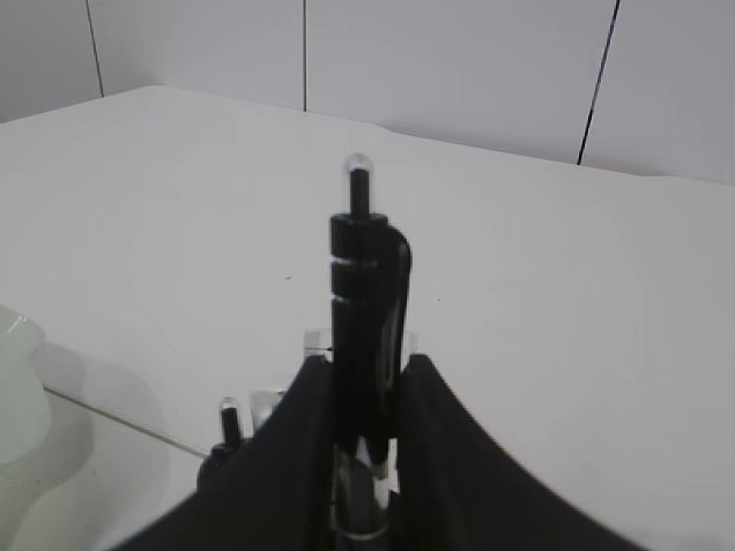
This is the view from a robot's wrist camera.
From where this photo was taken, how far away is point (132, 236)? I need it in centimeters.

Its depth is about 50.4 centimeters.

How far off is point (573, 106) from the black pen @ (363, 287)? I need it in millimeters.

They're about 697 millimeters apart.

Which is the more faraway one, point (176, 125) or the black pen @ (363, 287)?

Point (176, 125) is farther.

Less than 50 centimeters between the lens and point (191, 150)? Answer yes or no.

no

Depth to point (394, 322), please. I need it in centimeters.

It's 10.9 centimeters away.

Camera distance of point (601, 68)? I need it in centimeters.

Roughly 68.0 centimeters.

